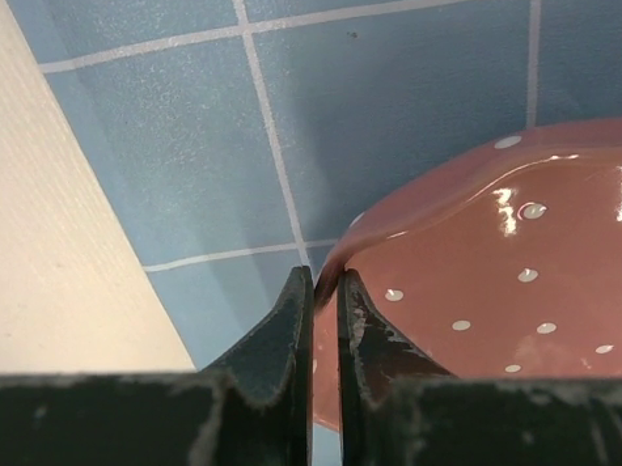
In this picture, how far from the camera is the surface at (609, 50)? Report lengths in millimeters. Roughly is fine. Number only.
Answer: 142
The surface at (49, 283) is it farther from camera than the surface at (405, 257)? Reply YES or NO.
Answer: YES
Is the surface at (403, 102) more in the foreground than the surface at (288, 204)? Reply YES or NO.
Answer: YES
How far off is the surface at (612, 7) from whoever took this picture? Report lengths in millimeters. Roughly is fine. Number only.
Answer: 135
